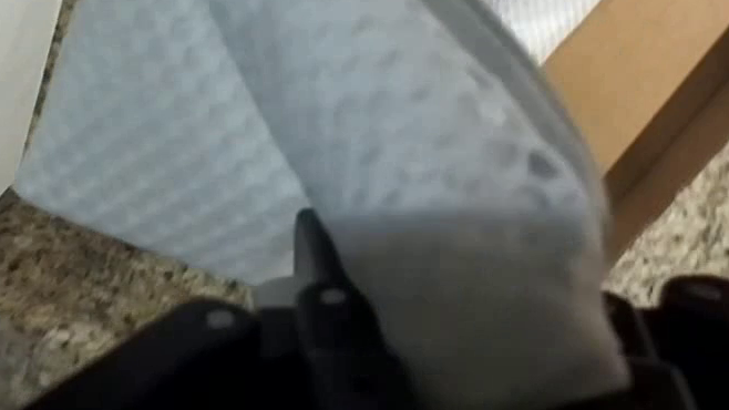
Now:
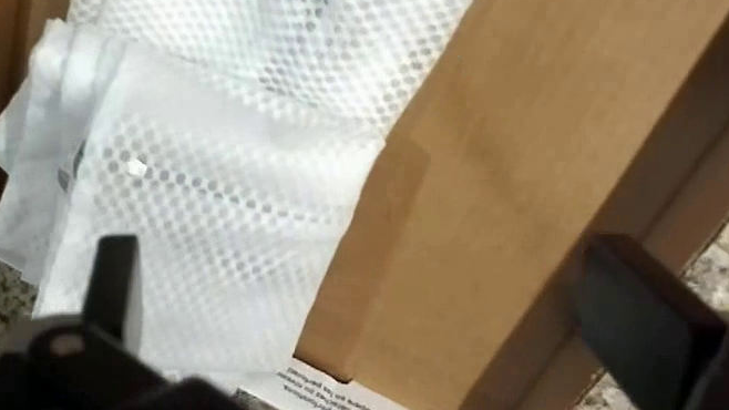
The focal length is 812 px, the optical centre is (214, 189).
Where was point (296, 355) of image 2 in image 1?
hidden
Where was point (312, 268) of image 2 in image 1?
hidden
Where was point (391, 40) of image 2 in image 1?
hidden
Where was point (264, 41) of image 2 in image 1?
hidden
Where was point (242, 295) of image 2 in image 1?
hidden
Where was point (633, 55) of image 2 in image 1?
[648, 74]
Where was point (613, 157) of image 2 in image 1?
[625, 135]
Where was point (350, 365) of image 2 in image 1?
hidden
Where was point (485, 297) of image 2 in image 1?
hidden
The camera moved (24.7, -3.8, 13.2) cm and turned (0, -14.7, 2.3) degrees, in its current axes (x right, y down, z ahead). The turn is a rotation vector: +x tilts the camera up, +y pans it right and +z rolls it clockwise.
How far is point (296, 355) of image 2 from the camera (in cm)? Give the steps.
Match in image 1: hidden, so can't triangulate
Depth by eye ≈ 46.0 cm
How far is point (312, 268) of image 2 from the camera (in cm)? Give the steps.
Match in image 1: hidden, so can't triangulate
Depth by eye ≈ 35.6 cm
